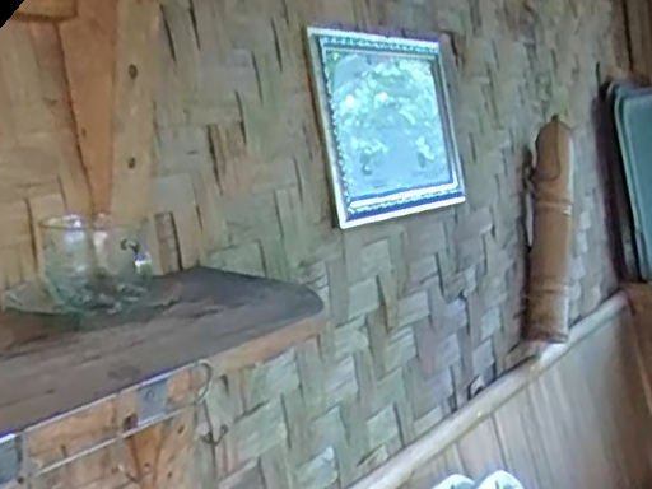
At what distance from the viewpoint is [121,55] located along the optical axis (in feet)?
2.24

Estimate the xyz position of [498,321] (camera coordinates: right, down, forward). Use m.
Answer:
(0.308, 0.137, 1.406)

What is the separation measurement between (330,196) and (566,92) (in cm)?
102.9

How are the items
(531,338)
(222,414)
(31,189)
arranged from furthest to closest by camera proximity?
(531,338), (222,414), (31,189)

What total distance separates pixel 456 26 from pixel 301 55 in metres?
0.48

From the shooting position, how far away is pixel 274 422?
2.994 ft

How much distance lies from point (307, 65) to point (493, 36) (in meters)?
0.63

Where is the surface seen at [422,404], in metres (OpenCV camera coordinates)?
(0.143, 0.238, 1.177)

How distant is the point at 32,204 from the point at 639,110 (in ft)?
5.99

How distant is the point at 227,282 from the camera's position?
75.1cm

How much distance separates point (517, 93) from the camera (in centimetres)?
160.0

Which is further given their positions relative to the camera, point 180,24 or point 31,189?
point 180,24

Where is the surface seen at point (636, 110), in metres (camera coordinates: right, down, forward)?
(0.825, -0.358, 2.082)

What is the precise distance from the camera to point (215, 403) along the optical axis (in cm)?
84.1

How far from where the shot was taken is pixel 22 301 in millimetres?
654

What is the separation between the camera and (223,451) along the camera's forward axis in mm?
841

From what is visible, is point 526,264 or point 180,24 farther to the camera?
point 526,264

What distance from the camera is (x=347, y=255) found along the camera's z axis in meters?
1.05

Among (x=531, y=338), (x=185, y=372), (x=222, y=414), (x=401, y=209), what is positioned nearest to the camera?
(x=185, y=372)

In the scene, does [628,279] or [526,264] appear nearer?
[526,264]

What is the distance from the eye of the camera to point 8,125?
0.67m

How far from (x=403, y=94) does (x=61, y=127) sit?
0.62 meters

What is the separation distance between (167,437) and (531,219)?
0.95 m
